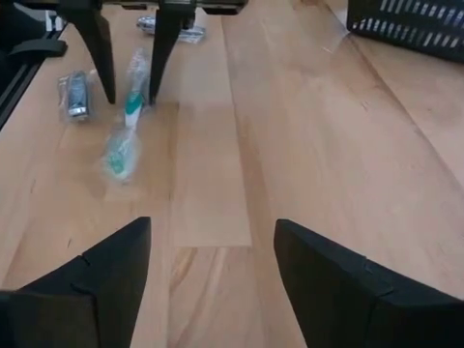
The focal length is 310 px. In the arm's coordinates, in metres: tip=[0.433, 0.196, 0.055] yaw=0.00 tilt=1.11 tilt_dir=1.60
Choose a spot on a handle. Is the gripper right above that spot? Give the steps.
Handle: at (131, 75)
Going straight down, the gripper lands at: (219, 302)
Error right in the image ≈ -0.071 m
Error up in the image ≈ 0.219 m
Image right, in the arm's axes = (cos(yaw), sin(yaw)) = (cos(0.00), sin(0.00)) = (1.000, 0.000)
Image up, in the arm's axes = (-sin(yaw), cos(yaw)) = (0.000, 1.000)
Move = error right × image right + error up × image up = -0.071 × (1.000, 0.000) + 0.219 × (0.000, 1.000) = (-0.071, 0.219) m
New position = tip + move = (0.433, 0.196) + (-0.071, 0.219) = (0.362, 0.415) m
Length of the move = √((-0.071)² + 0.219²) = 0.230 m
Lined up (within 0.02 m)? 0.230 ≥ 0.02, so no
